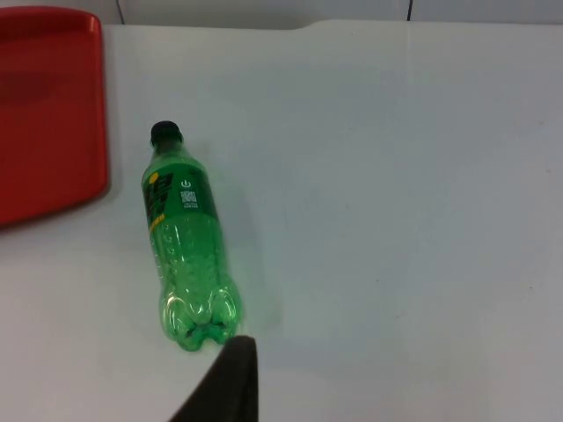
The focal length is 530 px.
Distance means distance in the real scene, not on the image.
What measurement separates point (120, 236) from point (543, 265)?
0.38 m

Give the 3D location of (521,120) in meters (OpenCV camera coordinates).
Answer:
(0.262, -0.115, 0.590)

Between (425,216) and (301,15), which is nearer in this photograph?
(425,216)

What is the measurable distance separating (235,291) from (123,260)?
122 mm

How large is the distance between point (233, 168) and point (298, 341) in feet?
0.68

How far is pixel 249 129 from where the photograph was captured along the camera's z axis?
59.3cm

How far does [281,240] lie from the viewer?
0.49 meters

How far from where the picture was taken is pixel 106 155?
0.56 meters

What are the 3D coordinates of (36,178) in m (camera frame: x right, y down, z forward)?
(-0.248, -0.049, 0.551)

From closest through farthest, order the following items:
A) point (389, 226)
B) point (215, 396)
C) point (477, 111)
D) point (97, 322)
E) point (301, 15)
1. point (215, 396)
2. point (97, 322)
3. point (389, 226)
4. point (477, 111)
5. point (301, 15)

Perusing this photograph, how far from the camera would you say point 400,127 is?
58.9 centimetres

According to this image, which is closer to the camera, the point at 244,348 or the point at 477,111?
the point at 244,348

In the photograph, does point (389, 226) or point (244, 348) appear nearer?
point (244, 348)

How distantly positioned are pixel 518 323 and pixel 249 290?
221 mm

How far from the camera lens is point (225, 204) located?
52.5 cm

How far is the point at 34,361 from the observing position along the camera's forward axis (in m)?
0.43

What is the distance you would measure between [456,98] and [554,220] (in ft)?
0.62

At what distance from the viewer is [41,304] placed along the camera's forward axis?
458 mm

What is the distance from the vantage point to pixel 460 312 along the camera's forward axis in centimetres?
44.3

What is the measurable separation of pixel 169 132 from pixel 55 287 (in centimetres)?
18.0

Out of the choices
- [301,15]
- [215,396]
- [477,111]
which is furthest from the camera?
[301,15]

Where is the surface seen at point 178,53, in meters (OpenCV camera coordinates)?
(-0.130, -0.221, 0.686)

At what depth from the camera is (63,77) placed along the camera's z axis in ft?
2.15
